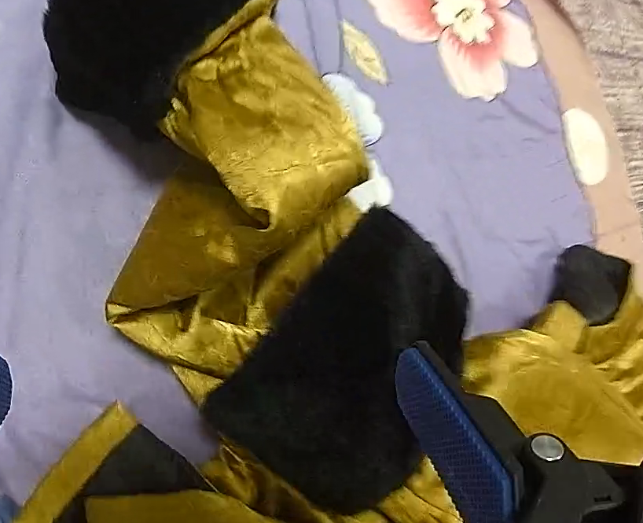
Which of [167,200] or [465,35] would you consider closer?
[167,200]

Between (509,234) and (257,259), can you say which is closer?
(257,259)

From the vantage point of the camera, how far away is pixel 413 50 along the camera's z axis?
1.090 ft

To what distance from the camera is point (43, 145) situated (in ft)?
0.781

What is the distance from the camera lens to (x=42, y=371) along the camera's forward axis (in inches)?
8.74

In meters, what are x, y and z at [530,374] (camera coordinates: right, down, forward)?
(0.123, 0.066, 0.255)

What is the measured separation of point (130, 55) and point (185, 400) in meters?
0.184

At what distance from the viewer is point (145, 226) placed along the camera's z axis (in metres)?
0.251

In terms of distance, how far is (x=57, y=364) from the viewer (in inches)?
8.89

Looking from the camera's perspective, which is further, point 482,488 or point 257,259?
point 257,259

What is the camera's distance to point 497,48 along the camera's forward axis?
1.126ft

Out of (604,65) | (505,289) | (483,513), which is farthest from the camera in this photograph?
(604,65)

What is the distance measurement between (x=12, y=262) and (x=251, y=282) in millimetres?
133

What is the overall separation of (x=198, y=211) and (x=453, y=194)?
0.599 feet

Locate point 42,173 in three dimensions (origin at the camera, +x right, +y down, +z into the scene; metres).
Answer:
(-0.157, -0.049, 0.236)

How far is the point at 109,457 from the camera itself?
0.676 ft

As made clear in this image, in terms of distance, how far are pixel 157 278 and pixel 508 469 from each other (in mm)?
193

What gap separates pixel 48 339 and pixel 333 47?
0.266 metres

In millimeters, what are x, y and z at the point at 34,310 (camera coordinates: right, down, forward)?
(-152, 30, 225)

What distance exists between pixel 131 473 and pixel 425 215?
0.774ft

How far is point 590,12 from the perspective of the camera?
397mm

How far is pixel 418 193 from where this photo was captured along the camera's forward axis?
32.1 cm

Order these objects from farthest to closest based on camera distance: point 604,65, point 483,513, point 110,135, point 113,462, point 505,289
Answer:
1. point 604,65
2. point 505,289
3. point 110,135
4. point 113,462
5. point 483,513
